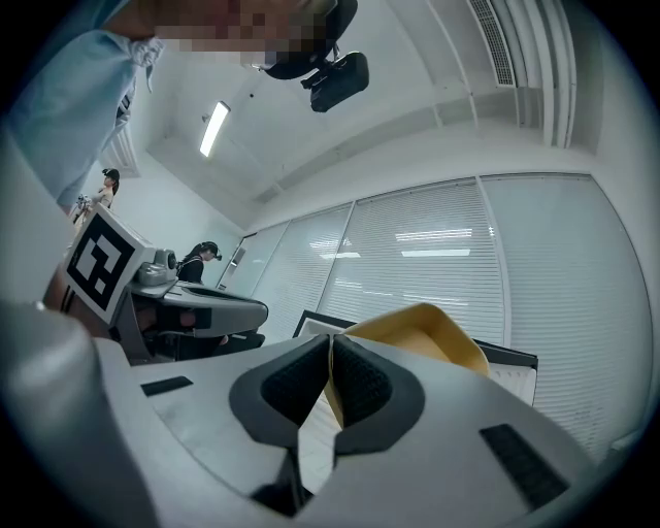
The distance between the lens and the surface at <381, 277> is 39 inches.
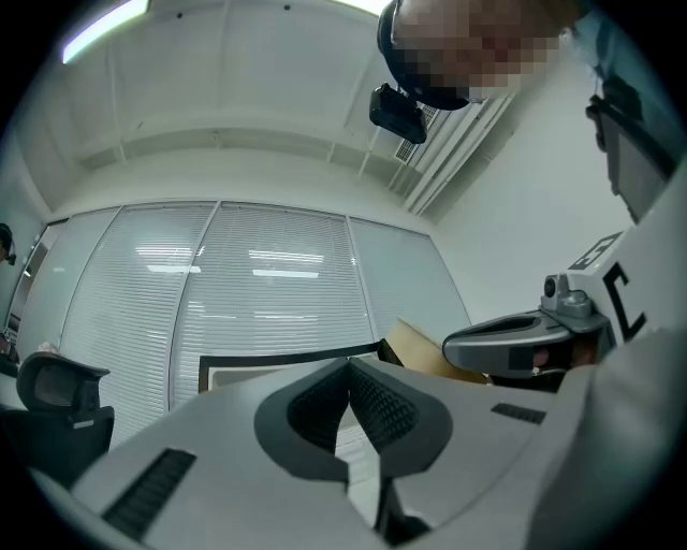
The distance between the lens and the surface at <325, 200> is 60 inches.
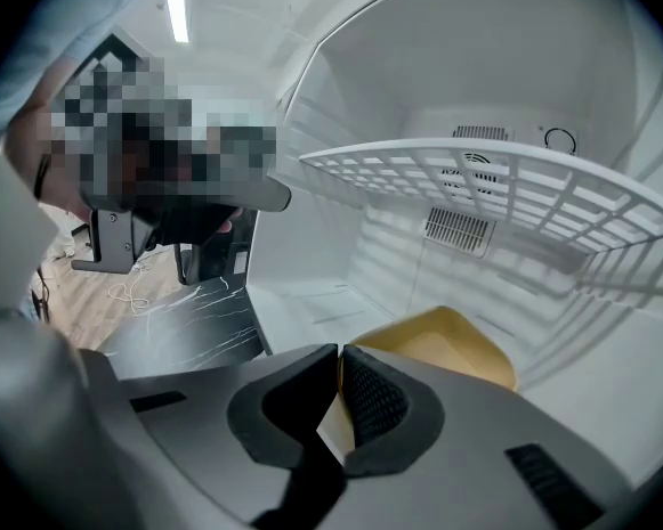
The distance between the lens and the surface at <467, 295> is 8 inches.
